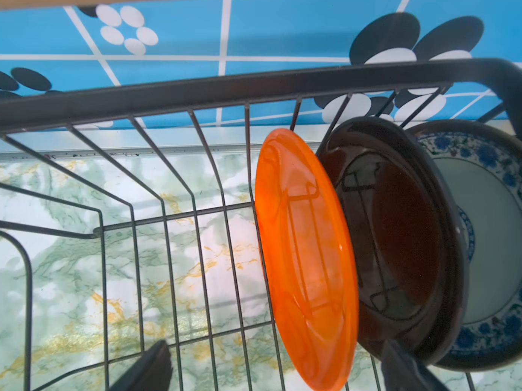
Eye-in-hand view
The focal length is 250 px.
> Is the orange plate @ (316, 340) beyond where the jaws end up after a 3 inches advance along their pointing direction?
No.
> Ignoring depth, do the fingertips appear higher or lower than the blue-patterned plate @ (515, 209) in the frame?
Lower.
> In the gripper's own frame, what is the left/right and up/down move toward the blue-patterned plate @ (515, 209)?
5.2 inches right, 1.1 inches up.
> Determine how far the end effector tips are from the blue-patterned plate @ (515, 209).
Approx. 5.8 inches.
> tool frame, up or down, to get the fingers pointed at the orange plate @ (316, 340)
Down.
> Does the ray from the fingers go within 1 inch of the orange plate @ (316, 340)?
No.
